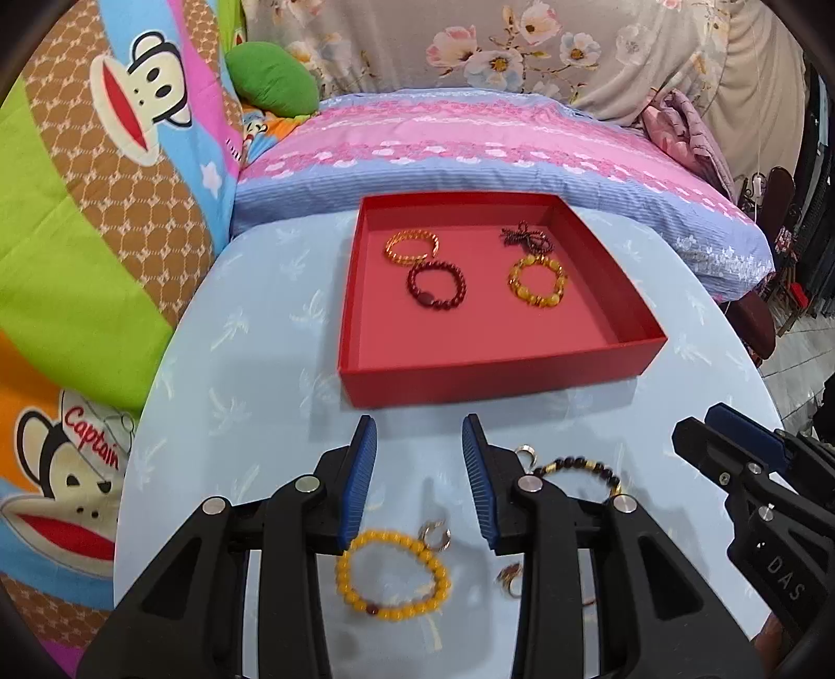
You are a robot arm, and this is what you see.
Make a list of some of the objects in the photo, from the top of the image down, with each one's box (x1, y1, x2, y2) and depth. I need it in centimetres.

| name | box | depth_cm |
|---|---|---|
| pink blue bedspread | [232, 89, 773, 299] | 51.2 |
| red box | [338, 192, 666, 408] | 25.7 |
| gold bracelet | [384, 229, 439, 266] | 35.4 |
| gold bracelet | [508, 254, 568, 307] | 29.0 |
| dark red bead bracelet | [407, 260, 467, 310] | 28.7 |
| silver ring | [496, 562, 523, 599] | 14.6 |

